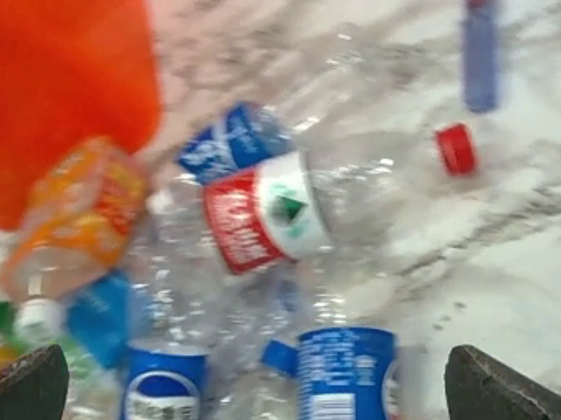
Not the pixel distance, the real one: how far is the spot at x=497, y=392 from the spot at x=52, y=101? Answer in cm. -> 50.4 centimetres
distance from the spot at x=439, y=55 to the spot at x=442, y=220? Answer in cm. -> 13.2 centimetres
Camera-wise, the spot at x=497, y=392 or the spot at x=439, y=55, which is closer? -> the spot at x=497, y=392
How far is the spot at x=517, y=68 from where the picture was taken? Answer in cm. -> 44.9 centimetres
